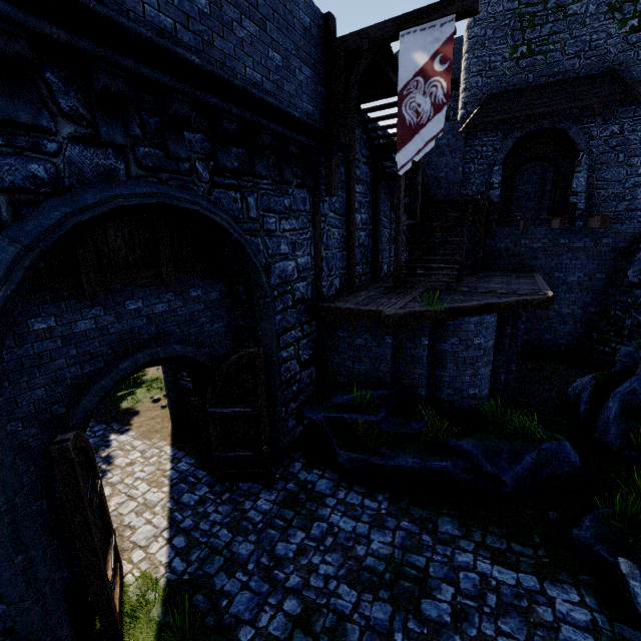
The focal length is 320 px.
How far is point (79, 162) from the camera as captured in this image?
4055 millimetres

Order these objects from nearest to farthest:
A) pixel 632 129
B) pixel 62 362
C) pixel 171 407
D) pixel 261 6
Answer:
pixel 62 362 → pixel 261 6 → pixel 171 407 → pixel 632 129

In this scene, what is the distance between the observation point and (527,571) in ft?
16.9

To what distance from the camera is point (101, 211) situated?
13.5ft

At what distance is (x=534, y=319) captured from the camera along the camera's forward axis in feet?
51.5

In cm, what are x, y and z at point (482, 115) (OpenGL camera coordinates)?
(724, 917, -1434)

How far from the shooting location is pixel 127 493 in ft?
25.6

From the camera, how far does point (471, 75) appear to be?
14742mm

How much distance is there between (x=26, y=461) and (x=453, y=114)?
2423 cm

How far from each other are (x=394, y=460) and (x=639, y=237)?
14276 mm

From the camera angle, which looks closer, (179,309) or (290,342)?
(179,309)

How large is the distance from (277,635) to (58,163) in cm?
709

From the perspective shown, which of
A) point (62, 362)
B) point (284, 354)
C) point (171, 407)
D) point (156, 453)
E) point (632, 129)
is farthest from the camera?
point (632, 129)

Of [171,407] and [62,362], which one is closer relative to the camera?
[62,362]

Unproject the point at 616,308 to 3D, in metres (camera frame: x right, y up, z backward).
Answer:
(12.55, 0.49, -13.59)

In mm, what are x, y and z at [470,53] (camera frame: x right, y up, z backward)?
(6825, 12167, -14609)

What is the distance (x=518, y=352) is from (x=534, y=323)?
1651mm

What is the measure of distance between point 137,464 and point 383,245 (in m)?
12.0

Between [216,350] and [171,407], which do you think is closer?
[216,350]

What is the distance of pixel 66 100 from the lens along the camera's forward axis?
387 centimetres

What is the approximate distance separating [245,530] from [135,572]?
6.68 ft

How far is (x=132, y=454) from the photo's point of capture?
30.2ft

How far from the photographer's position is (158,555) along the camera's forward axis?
624cm
